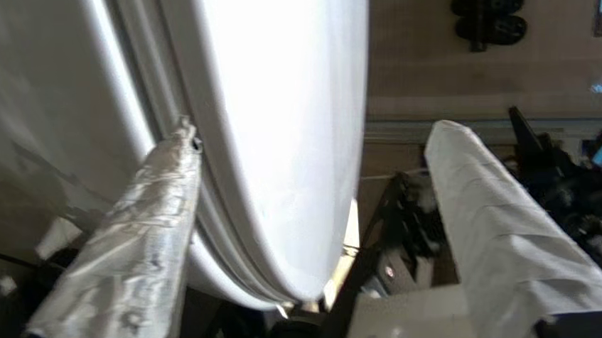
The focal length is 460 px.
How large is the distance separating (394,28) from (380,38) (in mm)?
73

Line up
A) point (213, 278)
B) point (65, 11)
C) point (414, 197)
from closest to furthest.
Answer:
1. point (65, 11)
2. point (213, 278)
3. point (414, 197)

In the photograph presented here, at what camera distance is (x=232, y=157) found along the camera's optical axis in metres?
0.20

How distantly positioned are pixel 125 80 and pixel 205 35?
3.8 cm

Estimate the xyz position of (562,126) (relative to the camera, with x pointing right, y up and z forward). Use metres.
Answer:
(0.784, 0.126, 1.430)

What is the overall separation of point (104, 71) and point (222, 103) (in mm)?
48

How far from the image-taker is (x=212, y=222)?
0.23 m

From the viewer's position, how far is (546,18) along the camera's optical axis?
71.97 inches

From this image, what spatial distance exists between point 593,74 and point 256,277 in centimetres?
198.7

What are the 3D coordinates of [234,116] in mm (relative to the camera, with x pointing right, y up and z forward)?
(-28, 22, 195)

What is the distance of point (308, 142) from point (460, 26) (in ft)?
5.98

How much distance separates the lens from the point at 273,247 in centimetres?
25.6

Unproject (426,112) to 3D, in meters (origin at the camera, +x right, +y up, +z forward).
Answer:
(0.396, 0.179, 1.501)

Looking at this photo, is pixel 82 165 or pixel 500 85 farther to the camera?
pixel 500 85

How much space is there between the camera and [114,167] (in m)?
0.22

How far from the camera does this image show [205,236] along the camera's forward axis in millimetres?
240

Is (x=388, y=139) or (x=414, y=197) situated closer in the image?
(x=414, y=197)

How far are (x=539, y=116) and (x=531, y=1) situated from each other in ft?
2.03

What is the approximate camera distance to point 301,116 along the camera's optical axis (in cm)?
28.5

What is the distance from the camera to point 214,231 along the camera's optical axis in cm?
23.6

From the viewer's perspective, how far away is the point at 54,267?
0.51 meters

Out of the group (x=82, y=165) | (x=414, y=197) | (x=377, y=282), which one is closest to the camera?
(x=82, y=165)
